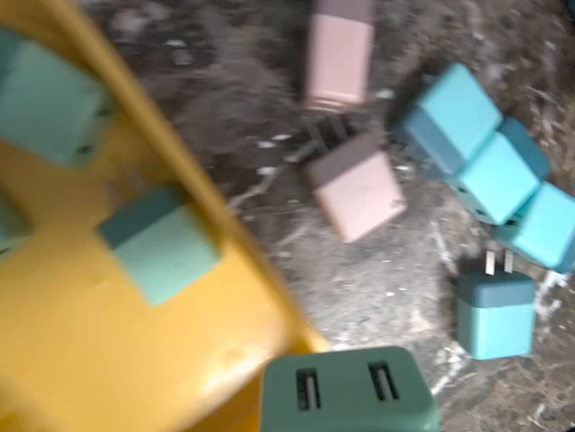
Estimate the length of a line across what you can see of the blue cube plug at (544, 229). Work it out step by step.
Real span ≈ 4.2 cm
Edges: (528, 258), (566, 194)
Span in the image = sqrt((566 - 528)^2 + (258 - 194)^2) = 74 px
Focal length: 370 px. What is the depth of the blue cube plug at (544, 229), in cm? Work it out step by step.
Distance from the camera = focal length * real span / span in the image = 370 * 4.2 / 74 = 21.0 cm
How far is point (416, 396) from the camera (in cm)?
8.2
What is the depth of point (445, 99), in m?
0.192
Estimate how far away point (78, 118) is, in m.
0.161
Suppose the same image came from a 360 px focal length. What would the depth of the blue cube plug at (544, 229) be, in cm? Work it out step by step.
Distance from the camera = focal length * real span / span in the image = 360 * 4.2 / 74 = 20.4 cm
